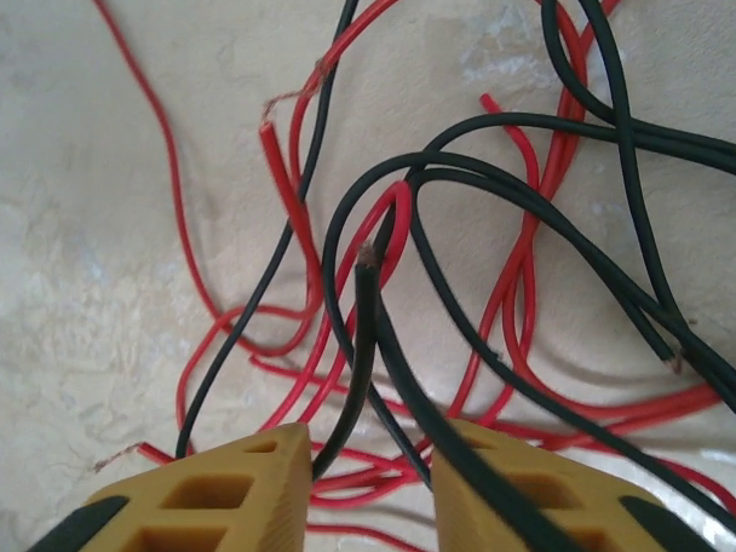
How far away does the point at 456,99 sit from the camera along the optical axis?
136 millimetres

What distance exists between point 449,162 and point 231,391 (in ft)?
0.42

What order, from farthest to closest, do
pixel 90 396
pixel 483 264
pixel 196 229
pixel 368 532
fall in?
pixel 90 396 > pixel 196 229 > pixel 368 532 > pixel 483 264

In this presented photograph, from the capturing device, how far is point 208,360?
0.20 metres

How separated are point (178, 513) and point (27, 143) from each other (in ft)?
0.83

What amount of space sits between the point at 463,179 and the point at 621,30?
0.170ft

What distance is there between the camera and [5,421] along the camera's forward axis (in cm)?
28.6

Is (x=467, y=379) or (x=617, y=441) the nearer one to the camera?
(x=617, y=441)

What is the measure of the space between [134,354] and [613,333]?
19.7cm

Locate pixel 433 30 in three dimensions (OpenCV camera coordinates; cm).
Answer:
(1.9, -7.1, 13.7)

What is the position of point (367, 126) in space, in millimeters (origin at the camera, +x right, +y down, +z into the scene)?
(0, -47, 150)

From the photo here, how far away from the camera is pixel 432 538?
156 millimetres

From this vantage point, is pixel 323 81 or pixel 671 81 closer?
pixel 671 81

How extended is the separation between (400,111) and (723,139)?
83mm

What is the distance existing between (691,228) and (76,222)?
248mm

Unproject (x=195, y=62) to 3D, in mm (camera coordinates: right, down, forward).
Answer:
(-66, -82, 181)

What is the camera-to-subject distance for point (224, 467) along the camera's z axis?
0.07 m

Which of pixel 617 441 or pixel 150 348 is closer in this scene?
pixel 617 441

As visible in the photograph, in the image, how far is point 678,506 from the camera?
12.1cm

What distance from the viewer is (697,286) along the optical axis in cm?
11.4

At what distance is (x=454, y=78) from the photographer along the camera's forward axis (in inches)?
5.34

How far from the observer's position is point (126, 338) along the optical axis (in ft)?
0.72

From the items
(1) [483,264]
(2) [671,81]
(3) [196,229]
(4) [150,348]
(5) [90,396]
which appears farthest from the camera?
(5) [90,396]
